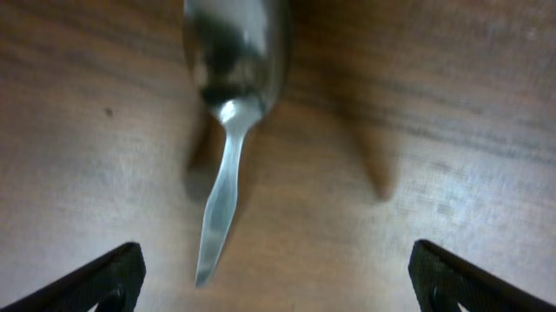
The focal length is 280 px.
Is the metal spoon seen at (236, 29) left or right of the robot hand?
left

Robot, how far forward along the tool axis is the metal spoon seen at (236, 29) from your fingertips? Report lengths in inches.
approx. 0.4 inches

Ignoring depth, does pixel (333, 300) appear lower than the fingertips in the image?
yes

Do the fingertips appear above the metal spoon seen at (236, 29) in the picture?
no

